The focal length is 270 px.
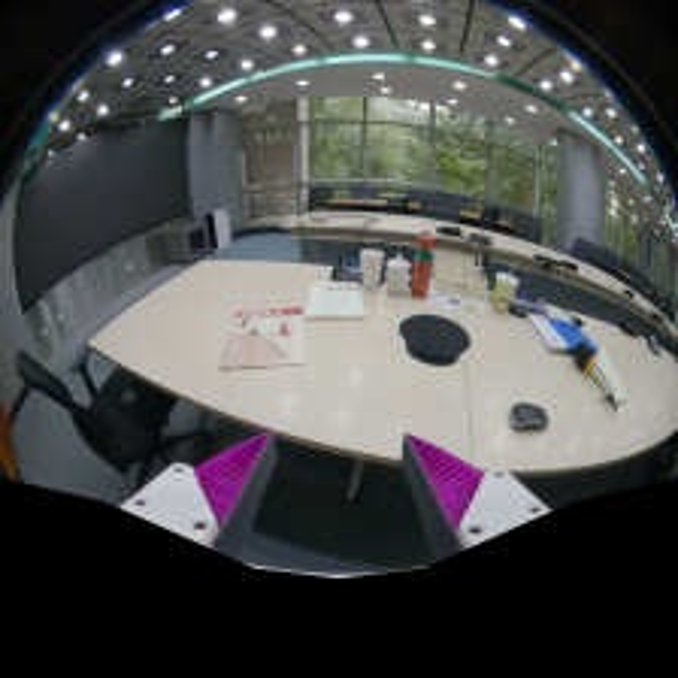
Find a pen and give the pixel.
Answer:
(597, 364)

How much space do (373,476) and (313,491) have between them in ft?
0.94

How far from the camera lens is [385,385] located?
21.96 inches

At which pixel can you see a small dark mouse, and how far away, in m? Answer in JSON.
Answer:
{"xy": [531, 419], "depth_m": 0.424}

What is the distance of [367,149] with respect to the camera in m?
4.29

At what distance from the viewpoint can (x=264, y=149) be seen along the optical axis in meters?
4.36

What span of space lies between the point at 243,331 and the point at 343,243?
1824mm

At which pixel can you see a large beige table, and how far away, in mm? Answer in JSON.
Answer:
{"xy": [334, 379], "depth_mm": 575}

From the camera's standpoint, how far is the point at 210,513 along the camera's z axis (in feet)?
0.22

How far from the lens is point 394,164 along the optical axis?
437.2 centimetres

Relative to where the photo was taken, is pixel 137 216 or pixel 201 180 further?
pixel 201 180

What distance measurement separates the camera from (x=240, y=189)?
4693 millimetres

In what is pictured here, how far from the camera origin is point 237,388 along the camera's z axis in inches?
21.60

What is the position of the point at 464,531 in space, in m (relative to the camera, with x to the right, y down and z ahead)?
(0.041, 0.063, 0.060)

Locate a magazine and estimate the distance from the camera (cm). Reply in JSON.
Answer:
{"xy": [261, 337], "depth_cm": 70.3}

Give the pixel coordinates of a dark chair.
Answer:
(77, 410)

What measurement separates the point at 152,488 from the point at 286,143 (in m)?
5.89

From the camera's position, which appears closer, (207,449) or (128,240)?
(207,449)

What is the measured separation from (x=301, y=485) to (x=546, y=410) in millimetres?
1017

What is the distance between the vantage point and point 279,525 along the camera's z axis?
0.88 meters

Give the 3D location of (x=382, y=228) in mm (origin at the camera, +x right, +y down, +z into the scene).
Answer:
(344, -866, 1950)

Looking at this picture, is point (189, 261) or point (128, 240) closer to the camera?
point (128, 240)
